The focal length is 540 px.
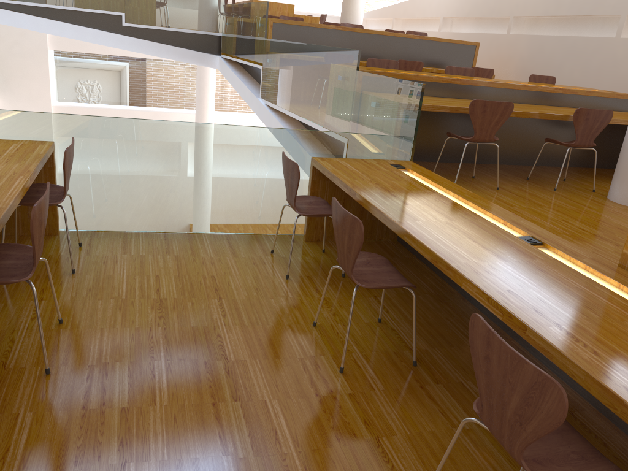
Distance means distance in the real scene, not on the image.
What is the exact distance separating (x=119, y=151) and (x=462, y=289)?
2.33 m

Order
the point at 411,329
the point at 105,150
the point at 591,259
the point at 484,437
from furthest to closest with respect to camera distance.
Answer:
1. the point at 105,150
2. the point at 411,329
3. the point at 591,259
4. the point at 484,437

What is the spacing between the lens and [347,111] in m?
4.93

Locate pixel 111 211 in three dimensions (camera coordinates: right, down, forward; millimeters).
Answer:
(-1354, -158, 3644)

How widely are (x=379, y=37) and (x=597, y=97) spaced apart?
10.3 ft

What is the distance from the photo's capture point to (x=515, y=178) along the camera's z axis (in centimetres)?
490

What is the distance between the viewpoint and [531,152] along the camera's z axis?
5520 millimetres

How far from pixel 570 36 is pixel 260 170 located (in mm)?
5701

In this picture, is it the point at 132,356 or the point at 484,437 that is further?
the point at 132,356

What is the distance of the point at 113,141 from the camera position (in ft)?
11.4

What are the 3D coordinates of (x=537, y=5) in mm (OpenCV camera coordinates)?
(3265, -3354, 7942)

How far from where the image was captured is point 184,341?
98.1 inches

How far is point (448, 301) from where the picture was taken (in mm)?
3188

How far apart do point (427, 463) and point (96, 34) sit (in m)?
8.92

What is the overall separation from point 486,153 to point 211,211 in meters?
2.96

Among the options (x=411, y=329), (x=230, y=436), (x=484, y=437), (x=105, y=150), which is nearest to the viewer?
(x=230, y=436)

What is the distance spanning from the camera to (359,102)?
15.5 feet

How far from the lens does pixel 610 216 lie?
13.0 ft

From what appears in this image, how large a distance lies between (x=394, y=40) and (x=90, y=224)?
5492 millimetres

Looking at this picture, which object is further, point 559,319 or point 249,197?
point 249,197

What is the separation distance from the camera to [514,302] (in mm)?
1811

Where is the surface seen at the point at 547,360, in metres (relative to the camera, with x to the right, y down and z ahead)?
(1.12, 0.60, 2.60)

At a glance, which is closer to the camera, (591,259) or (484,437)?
(484,437)
